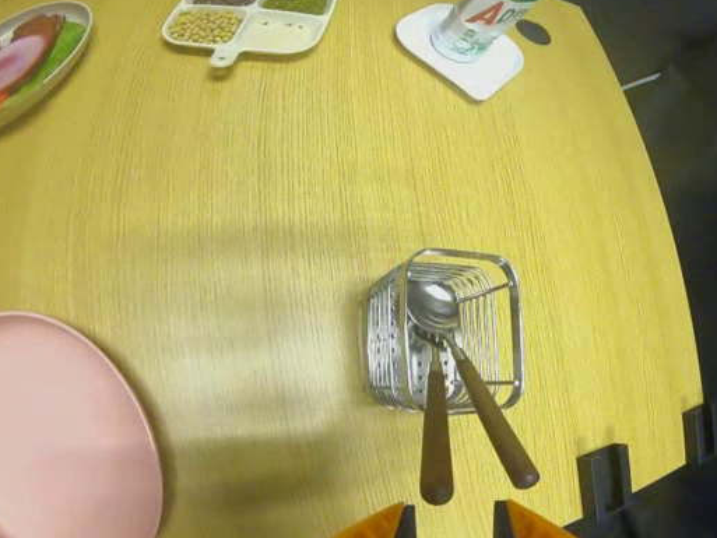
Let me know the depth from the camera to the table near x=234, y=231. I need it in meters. 0.345 metres
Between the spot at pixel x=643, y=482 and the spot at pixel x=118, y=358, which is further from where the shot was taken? The spot at pixel x=643, y=482
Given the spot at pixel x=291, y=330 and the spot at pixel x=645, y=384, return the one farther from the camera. The spot at pixel x=645, y=384
